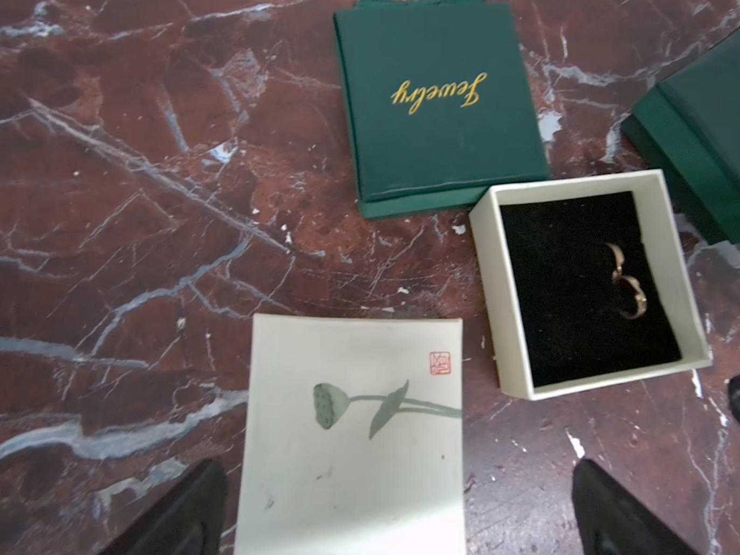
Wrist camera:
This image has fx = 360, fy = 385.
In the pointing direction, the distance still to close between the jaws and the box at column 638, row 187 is 112 millimetres.
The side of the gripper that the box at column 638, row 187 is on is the right.
